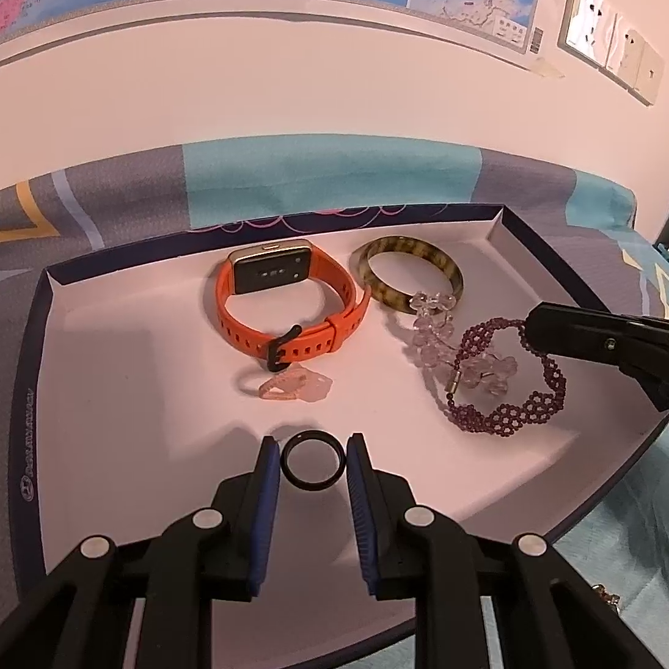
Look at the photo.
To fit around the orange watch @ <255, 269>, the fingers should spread 6.7 cm.
